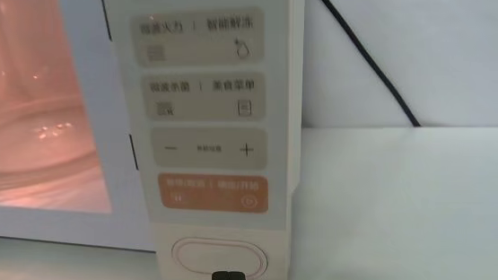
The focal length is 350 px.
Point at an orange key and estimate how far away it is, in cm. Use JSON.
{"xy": [214, 192], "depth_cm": 18.8}
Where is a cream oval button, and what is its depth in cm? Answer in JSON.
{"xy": [219, 258], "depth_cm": 21.0}
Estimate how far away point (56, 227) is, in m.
0.274
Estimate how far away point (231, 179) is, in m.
0.182
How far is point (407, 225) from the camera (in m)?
0.286
